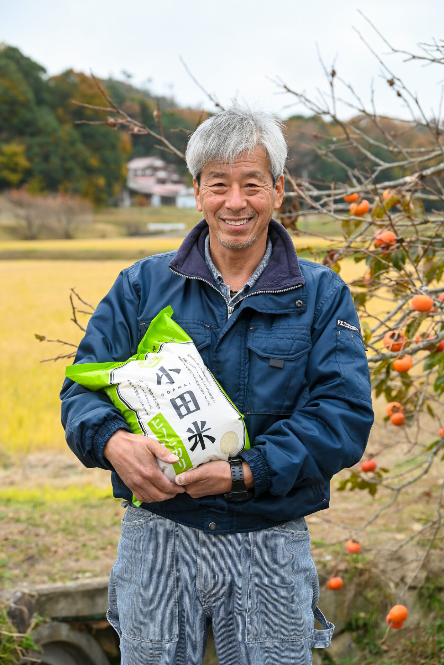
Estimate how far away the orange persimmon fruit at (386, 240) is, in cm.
218.8
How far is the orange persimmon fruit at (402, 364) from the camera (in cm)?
198.4
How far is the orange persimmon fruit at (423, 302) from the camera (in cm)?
193.2
